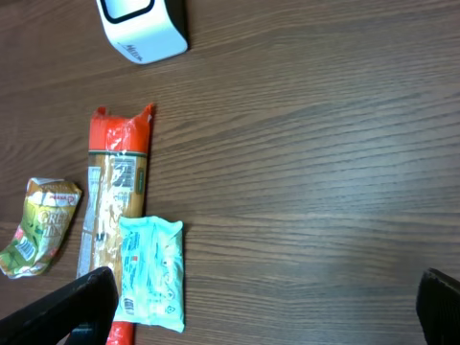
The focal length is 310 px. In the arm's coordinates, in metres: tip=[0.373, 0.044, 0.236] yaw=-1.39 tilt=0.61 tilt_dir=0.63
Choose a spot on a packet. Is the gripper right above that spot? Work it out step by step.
Packet: pixel (52, 195)
Spot straight below the gripper: (333, 229)
Gap right in the picture ≈ -0.355 m
Gap up in the picture ≈ 0.037 m
Picture right, in the arm's axes = (cos(yaw), sin(yaw)) = (cos(-1.39), sin(-1.39)) = (0.180, -0.984)
Picture up, in the arm's axes = (-sin(yaw), cos(yaw)) = (0.984, 0.180)
Move = gap right × picture right + gap up × picture up = -0.355 × (0.180, -0.984) + 0.037 × (0.984, 0.180) = (-0.027, 0.356) m
New position = tip + move = (0.373, 0.044) + (-0.027, 0.356) = (0.346, 0.400) m
Length of the move = √((-0.027)² + 0.356²) = 0.357 m
Lined up (within 0.02 m)? 0.357 ≥ 0.02, so no
